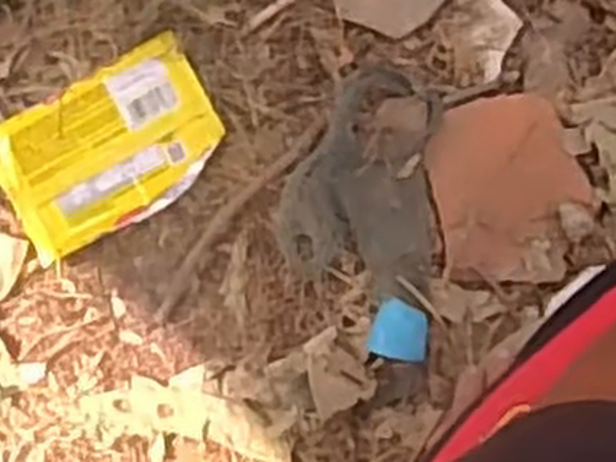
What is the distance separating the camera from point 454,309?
0.675 meters

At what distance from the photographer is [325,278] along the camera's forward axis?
2.282 ft

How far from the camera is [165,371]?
71.4 cm

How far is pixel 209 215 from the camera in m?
0.717

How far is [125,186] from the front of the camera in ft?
2.334

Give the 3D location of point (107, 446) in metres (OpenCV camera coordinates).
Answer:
(-0.128, 0.138, 0.713)

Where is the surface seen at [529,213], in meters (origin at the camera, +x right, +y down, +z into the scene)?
(0.132, -0.010, 0.661)

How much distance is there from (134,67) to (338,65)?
0.131 metres

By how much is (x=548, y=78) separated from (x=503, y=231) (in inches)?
3.82

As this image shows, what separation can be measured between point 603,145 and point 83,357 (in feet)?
1.159

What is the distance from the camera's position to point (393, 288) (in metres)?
0.683

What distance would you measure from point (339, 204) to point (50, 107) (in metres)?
0.199

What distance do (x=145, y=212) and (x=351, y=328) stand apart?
152 mm

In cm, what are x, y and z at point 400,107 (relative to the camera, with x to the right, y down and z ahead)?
(5.7, -7.6, 68.7)

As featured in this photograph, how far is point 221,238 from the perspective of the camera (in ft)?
2.336

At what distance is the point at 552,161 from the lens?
2.141ft

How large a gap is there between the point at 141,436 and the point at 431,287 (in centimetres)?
20.5

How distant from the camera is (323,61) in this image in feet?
2.271
